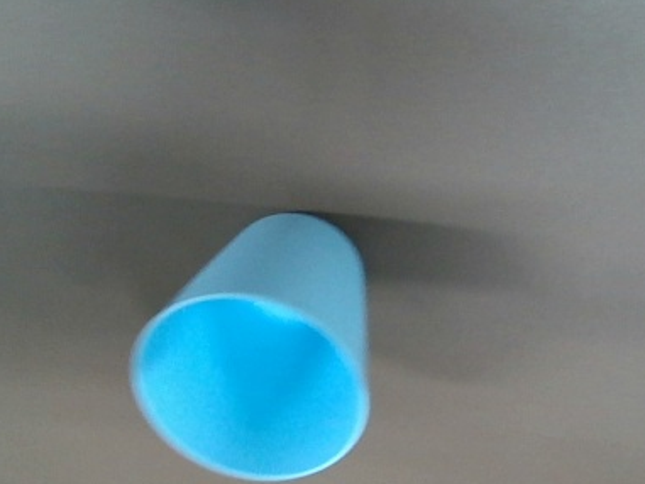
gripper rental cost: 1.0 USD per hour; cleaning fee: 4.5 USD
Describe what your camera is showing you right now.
A single blue cup appears against a plain grey-brown surface, with its open rim facing the camera. Soft shadows spread out on either side of it. The picture is slightly blurry and nothing else is clearly visible.
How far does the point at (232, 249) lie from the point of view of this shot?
The depth is 24.0 cm.
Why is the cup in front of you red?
The cup isn't red; it's blue.
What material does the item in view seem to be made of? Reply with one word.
Plastic
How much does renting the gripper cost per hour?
1.0 USD per hour
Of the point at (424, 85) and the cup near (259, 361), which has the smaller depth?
The point at (424, 85) is the nearer one.
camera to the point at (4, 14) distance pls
The depth is 25.2 cm.
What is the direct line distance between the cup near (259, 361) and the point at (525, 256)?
Best guess: 11.7 cm.
